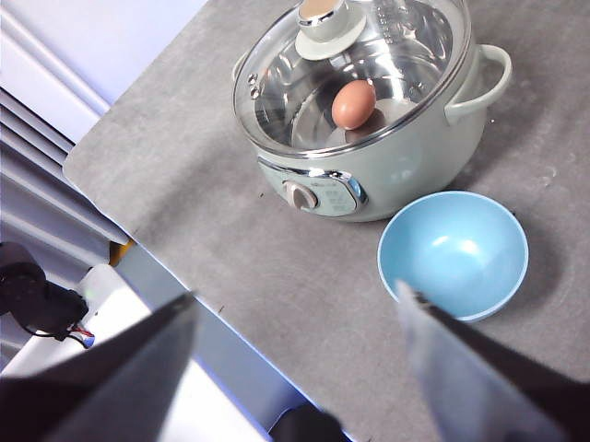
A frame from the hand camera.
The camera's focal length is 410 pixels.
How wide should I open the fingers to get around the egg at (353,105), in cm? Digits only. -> 5
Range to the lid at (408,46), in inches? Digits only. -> 18
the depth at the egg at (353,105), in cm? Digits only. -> 44
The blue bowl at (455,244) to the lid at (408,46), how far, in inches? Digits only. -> 9
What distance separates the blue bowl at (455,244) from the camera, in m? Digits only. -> 0.39
